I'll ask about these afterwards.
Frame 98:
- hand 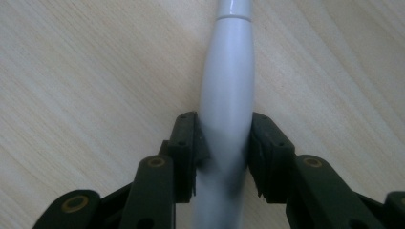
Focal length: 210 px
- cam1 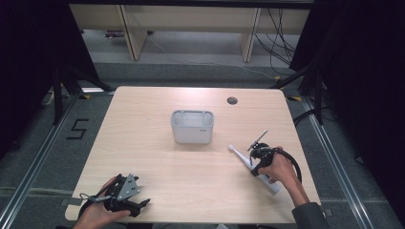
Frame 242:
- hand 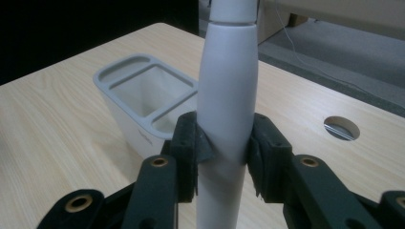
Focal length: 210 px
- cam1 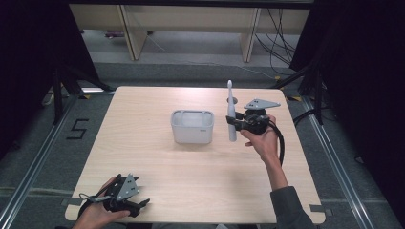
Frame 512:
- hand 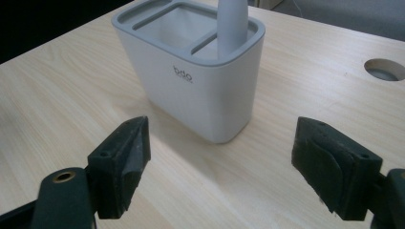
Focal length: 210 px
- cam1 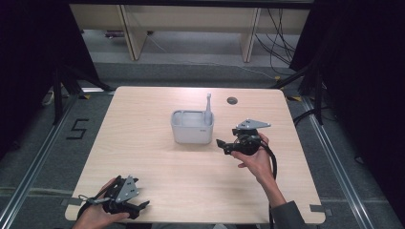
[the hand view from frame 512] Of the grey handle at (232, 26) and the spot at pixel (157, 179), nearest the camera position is the grey handle at (232, 26).
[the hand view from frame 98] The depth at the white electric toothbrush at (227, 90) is 8.1 cm.
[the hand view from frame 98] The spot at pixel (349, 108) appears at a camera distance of 11.6 cm.
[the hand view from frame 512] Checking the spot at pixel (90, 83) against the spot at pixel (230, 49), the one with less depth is the spot at pixel (230, 49).
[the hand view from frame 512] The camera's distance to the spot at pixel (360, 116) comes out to 24.2 cm.
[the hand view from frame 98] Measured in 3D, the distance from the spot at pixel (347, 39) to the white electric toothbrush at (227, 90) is 8.1 cm.
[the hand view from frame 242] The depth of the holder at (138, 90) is 27.4 cm.
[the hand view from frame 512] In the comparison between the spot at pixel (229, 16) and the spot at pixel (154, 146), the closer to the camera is the spot at pixel (229, 16).
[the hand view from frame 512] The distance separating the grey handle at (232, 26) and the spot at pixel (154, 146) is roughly 15.6 cm.
